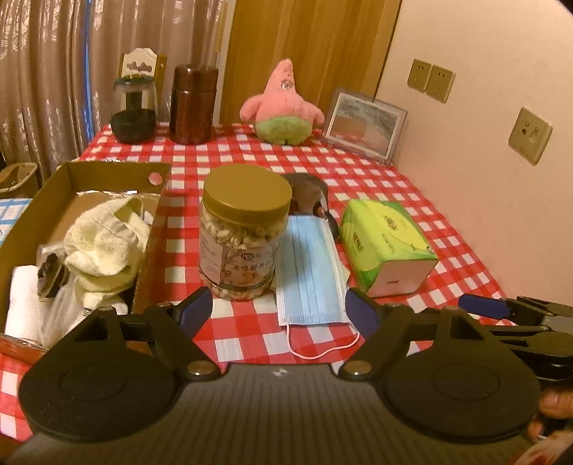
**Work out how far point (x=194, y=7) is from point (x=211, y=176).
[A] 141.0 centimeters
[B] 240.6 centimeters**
[A]

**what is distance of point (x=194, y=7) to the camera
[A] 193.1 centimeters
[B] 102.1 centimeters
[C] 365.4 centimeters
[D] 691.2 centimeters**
[B]

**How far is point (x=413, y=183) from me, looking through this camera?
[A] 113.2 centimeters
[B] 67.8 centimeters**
[B]

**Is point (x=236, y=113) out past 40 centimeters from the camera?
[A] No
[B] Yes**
[B]

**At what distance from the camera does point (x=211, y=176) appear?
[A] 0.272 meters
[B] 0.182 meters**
[A]

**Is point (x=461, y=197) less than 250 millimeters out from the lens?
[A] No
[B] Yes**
[A]

